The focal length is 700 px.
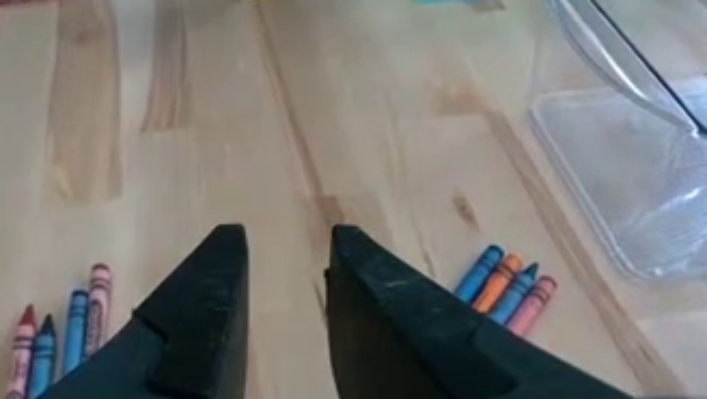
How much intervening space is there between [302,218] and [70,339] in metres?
0.127

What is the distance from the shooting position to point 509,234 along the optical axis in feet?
1.192

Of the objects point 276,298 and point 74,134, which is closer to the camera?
point 276,298

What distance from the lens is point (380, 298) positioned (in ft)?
0.276

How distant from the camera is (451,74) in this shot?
17.46 inches

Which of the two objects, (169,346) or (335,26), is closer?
(169,346)

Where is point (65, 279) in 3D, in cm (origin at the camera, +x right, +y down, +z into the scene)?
(-13.7, 3.8, 32.0)

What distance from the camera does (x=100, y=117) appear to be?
1.298 feet

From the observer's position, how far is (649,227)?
14.74 inches

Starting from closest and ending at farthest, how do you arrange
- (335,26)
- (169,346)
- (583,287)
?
(169,346) < (583,287) < (335,26)

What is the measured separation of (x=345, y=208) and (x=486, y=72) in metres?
0.144

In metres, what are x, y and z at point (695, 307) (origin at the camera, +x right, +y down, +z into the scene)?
(0.149, 0.047, 0.345)

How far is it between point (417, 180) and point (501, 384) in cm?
31.8

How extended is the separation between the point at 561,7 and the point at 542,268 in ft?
0.398

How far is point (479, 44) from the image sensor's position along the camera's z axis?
46.6cm

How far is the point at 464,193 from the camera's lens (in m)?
0.379

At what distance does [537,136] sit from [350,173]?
0.109 meters

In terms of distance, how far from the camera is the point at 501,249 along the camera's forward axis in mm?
350

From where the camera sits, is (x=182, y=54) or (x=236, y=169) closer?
(x=236, y=169)

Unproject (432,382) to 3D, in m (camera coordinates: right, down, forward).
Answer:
(0.007, 0.017, 0.070)

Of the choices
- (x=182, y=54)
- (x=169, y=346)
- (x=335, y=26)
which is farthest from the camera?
(x=335, y=26)

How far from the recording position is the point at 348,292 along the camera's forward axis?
94 mm

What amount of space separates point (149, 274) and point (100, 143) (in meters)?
0.099
